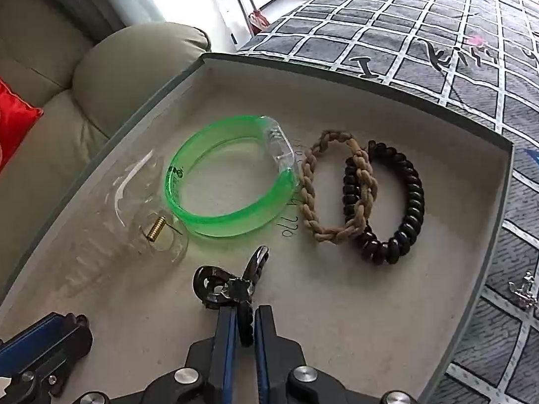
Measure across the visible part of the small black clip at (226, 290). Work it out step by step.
True span ≈ 2.6 cm
Endpoints: (193, 284), (252, 295)
Span in pixels = √((252 - 193)² + (295 - 284)²) = 60 px
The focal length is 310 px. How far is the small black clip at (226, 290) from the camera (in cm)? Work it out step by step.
Depth = focal length × true span / span in pixels = 310 × 2.6 / 60 = 13.4 cm
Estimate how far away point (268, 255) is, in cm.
14.3
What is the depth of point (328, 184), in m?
0.147
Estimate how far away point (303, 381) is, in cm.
7.4
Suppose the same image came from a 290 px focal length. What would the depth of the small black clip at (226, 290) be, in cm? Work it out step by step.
Depth = focal length × true span / span in pixels = 290 × 2.6 / 60 = 12.6 cm
